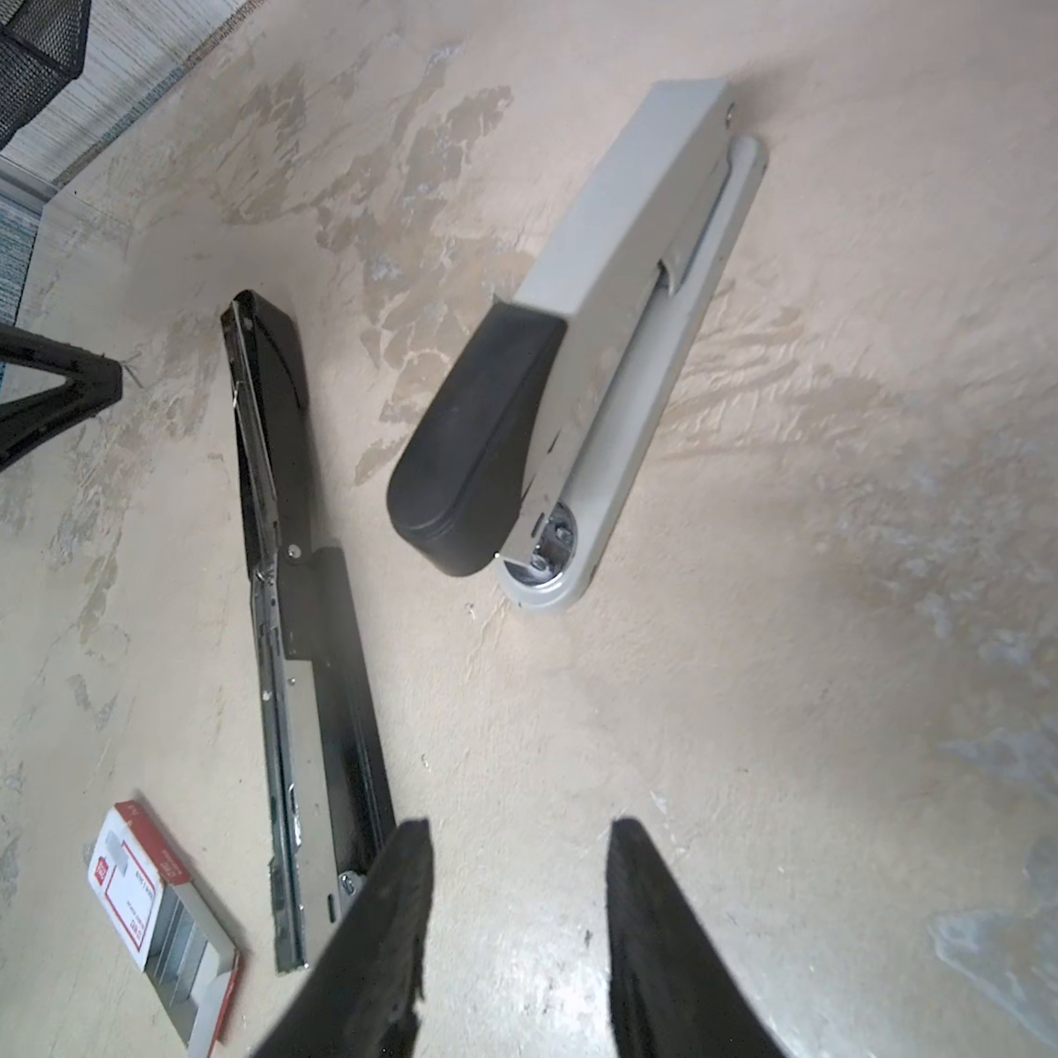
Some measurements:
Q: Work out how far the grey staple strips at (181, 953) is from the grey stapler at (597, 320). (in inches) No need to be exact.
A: 12 in
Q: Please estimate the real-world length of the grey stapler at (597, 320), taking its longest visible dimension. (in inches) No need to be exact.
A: 6 in
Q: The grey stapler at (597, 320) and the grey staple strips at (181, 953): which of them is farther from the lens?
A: The grey staple strips
